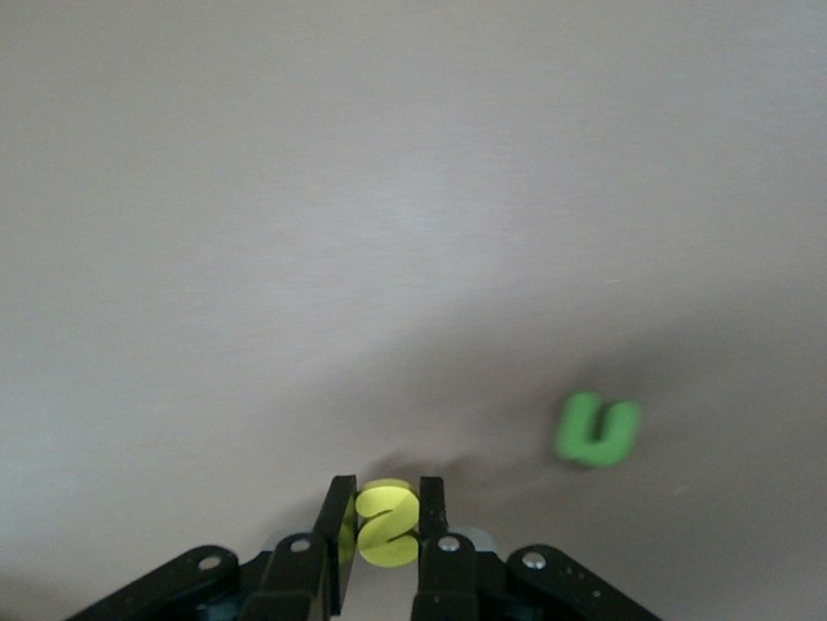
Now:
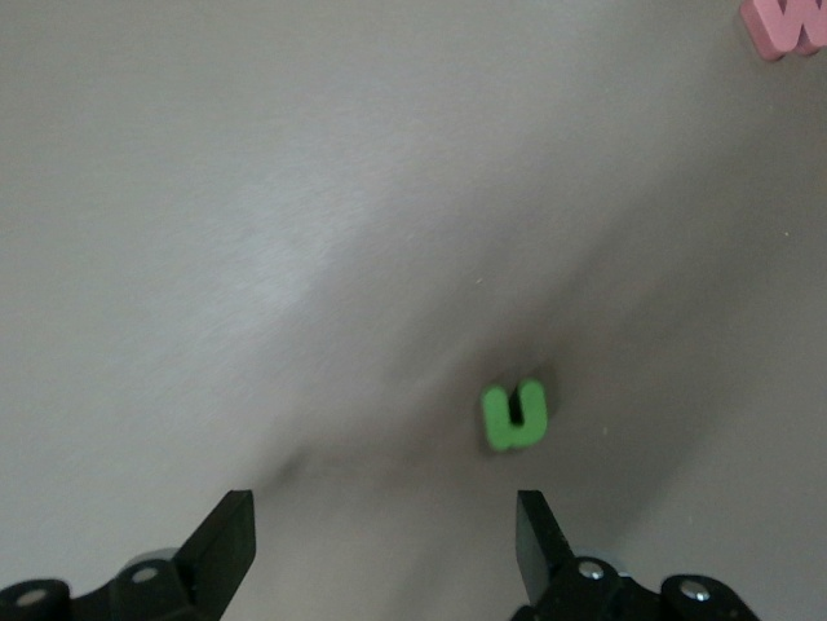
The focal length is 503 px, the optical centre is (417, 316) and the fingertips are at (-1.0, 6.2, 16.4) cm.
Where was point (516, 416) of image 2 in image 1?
[595, 432]
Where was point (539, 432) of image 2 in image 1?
[613, 457]
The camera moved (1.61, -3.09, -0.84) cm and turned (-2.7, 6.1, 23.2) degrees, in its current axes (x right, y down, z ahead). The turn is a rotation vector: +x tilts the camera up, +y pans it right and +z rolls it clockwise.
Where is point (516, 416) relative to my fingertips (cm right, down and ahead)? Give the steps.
Match in image 1: (595, 432)
Lens distortion: small
With the camera's turn undone = (595, 432) rotated by (2.7, -6.1, -23.2) degrees = (562, 339)
Parallax in y = 339 - 416 = -77 px
Pixels from centre = 339 - 316 = 23 px
Depth = (focal length × move down - pixels from centre × move ahead) / parallax = (503 × (-3.09) - 23 × (-0.84)) / (-77) = (-1554.27 - (-19.32)) / (-77) = -1534.95 / (-77) = 19.9 cm
Right of the camera = (x - centre x) × depth / focal length = (516 - 417) × 19.9 / 503 = 3.9 cm
Down from the camera = (y - centre y) × depth / focal length = (416 - 316) × 19.9 / 503 = 4.0 cm
Offset = (right, down, depth) - fingertips = (3.9, 4.0, 19.9) - (-1.0, 6.2, 16.4) = (4.9, -2.2, 3.5) cm
Is that point where the fingertips would close? no
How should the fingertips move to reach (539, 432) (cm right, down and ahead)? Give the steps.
Match in image 1: (613, 457)
Lens distortion: small
With the camera's turn undone = (613, 457) rotated by (2.7, -6.1, -23.2) degrees = (586, 354)
Parallax in y = 354 - 432 = -78 px
Pixels from centre = 354 - 316 = 38 px
Depth = (focal length × move down - pixels from centre × move ahead) / parallax = (503 × (-3.09) - 38 × (-0.84)) / (-78) = (-1554.27 - (-31.92)) / (-78) = -1522.35 / (-78) = 19.5 cm
Right of the camera = (x - centre x) × depth / focal length = (539 - 417) × 19.5 / 503 = 4.7 cm
Down from the camera = (y - centre y) × depth / focal length = (432 - 316) × 19.5 / 503 = 4.5 cm
Offset = (right, down, depth) - fingertips = (4.7, 4.5, 19.5) - (-1.0, 6.2, 16.4) = (5.7, -1.7, 3.1) cm
Is that point where the fingertips would close? no
